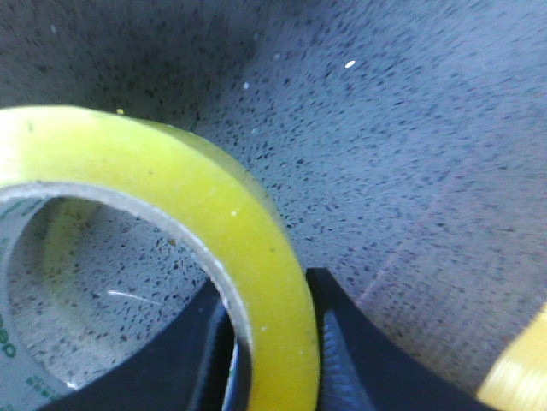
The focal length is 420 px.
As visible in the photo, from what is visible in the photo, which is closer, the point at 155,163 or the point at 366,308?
the point at 155,163

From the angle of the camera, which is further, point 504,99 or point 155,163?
point 504,99

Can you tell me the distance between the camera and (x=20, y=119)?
0.075m

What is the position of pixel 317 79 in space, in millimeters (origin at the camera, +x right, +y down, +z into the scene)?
(24, -60, 219)

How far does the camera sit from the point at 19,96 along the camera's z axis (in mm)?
199

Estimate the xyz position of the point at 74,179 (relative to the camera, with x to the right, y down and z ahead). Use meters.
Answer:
(-0.035, -0.003, 0.076)

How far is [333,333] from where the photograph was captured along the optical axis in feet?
0.261

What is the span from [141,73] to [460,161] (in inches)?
6.76

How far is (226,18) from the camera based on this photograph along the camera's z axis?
212 mm

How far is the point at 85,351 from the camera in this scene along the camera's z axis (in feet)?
0.505

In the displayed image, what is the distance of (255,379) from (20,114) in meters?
0.066

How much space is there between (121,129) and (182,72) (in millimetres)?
142

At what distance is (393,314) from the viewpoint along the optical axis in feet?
0.723

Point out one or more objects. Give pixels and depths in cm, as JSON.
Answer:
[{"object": "tape", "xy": [214, 196], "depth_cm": 8.1}]

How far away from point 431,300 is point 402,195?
0.057 metres

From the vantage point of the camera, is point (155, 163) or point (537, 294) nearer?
point (155, 163)

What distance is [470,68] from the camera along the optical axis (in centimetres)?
22.9

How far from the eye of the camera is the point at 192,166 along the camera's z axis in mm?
80
